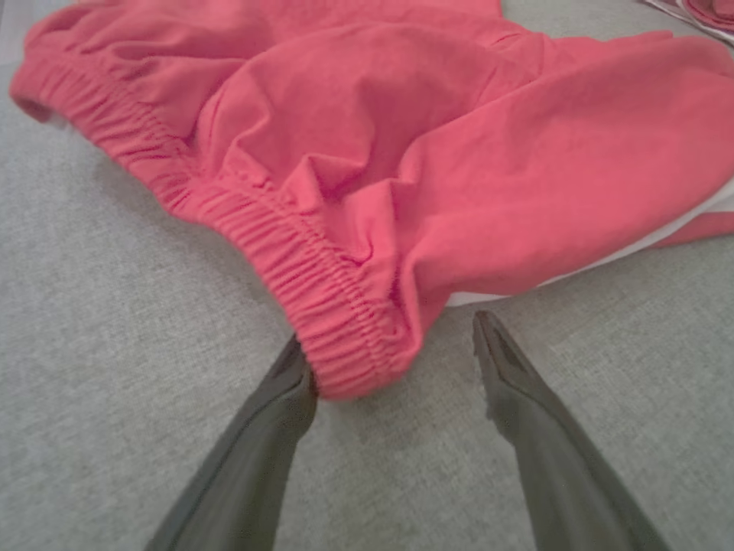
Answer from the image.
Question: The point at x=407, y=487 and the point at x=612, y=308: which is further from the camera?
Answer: point at x=612, y=308

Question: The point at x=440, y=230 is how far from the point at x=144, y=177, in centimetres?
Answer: 9

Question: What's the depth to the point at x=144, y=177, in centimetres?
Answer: 11

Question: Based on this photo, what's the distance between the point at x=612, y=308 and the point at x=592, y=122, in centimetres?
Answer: 8

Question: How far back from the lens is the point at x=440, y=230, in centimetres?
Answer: 11

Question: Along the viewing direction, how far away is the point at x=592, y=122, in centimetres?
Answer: 15

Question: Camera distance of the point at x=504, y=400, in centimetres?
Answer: 8

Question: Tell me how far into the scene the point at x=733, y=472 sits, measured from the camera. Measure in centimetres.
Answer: 10

